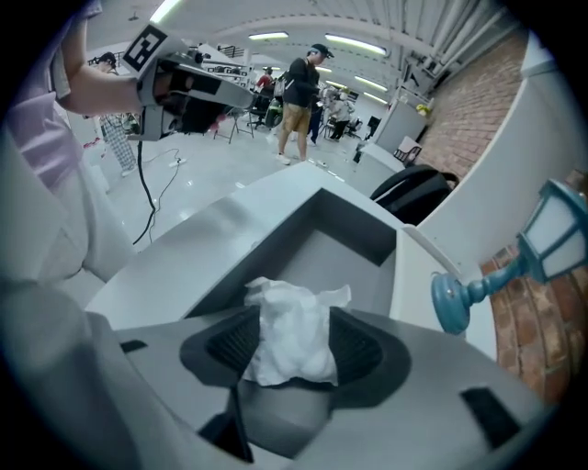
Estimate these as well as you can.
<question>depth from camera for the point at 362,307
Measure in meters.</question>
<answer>0.144m</answer>
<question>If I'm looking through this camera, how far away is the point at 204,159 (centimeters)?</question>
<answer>166.5cm</answer>
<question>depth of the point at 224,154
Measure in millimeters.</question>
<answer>1841mm</answer>
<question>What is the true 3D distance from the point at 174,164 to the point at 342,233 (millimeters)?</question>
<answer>2385mm</answer>
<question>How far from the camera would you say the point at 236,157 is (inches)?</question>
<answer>72.8in</answer>
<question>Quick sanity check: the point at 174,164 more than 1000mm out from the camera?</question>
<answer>yes</answer>
